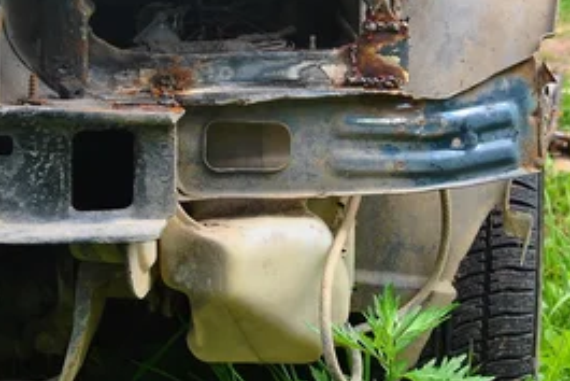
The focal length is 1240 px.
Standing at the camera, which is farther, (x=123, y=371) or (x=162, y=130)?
(x=123, y=371)

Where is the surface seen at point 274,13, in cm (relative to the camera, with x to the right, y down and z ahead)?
(-2, -28, 195)

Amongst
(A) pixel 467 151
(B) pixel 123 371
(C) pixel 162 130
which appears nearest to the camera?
(C) pixel 162 130

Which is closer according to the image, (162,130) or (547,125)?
(162,130)

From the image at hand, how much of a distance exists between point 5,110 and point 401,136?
0.52m

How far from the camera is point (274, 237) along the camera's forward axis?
61.7 inches

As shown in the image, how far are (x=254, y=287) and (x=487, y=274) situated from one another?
2.46 ft

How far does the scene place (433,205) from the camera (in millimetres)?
1926

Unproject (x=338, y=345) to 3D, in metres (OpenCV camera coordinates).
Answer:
(0.08, 0.22, 1.77)

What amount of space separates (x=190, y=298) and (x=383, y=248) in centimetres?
44

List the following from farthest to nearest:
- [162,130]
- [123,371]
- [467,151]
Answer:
[123,371] → [467,151] → [162,130]

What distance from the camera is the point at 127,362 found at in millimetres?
2124

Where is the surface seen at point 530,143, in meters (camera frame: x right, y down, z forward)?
(0.35, -0.07, 1.74)

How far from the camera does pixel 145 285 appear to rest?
1.50 m

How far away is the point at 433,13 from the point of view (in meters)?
1.69

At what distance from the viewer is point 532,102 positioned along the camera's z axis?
175 centimetres

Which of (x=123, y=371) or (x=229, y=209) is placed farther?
(x=123, y=371)

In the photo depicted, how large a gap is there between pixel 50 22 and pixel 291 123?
1.11 ft

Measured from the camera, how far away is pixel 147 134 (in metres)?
1.41

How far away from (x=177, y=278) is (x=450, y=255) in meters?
0.52

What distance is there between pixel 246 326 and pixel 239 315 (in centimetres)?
3

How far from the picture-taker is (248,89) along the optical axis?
159cm

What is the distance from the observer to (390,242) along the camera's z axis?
1.91 m
